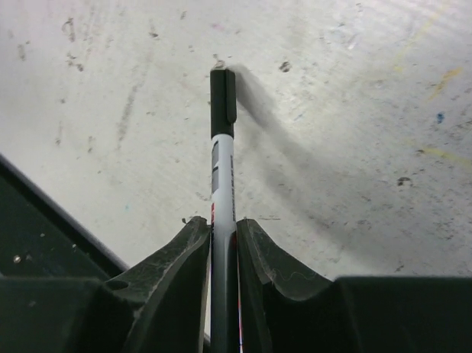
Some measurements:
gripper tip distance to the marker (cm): 6
